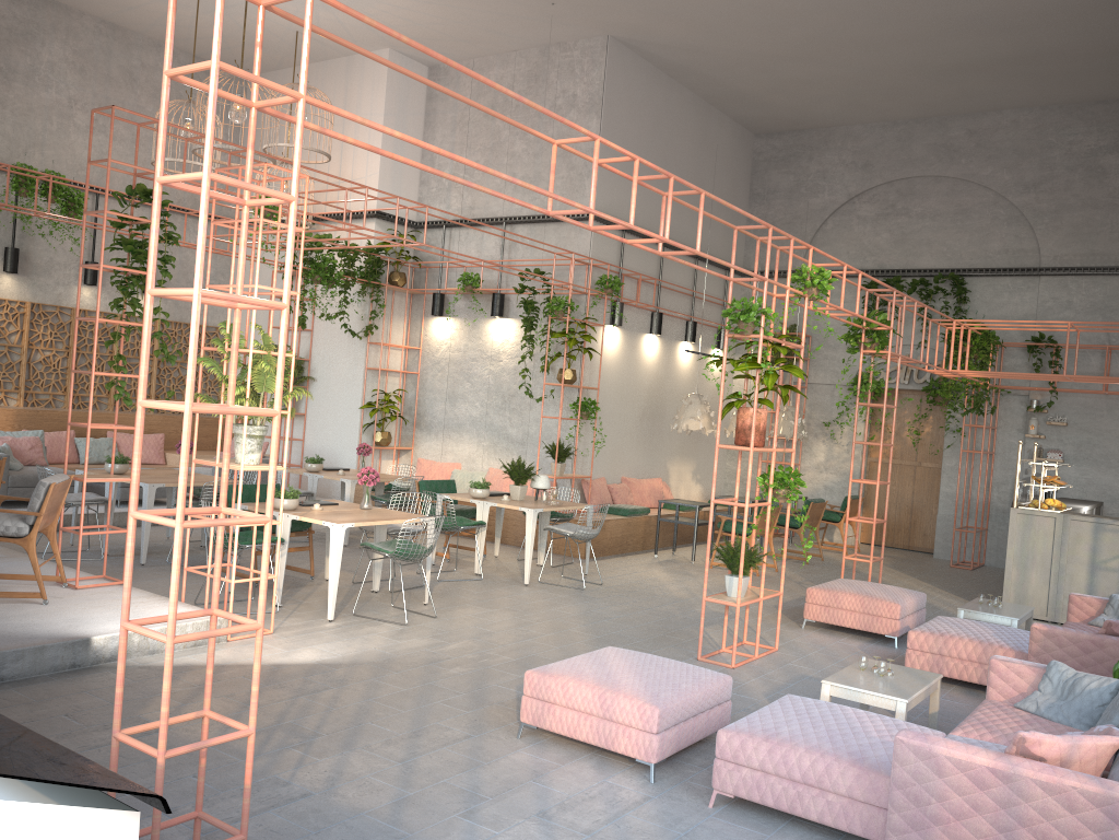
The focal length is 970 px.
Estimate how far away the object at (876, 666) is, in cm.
614.9
